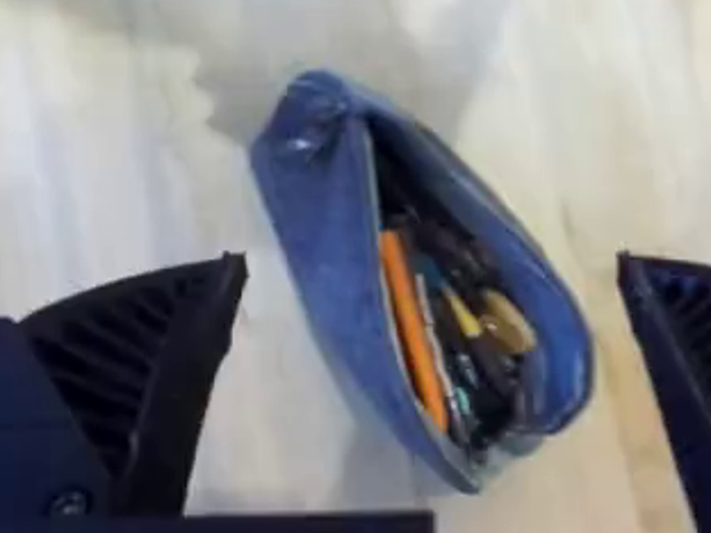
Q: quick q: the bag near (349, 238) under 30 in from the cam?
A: Yes
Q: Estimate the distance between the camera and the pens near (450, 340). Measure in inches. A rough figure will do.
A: About 18 in
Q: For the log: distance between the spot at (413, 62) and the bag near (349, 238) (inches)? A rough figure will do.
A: About 6 in
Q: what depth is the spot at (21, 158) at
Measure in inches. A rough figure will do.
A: About 17 in
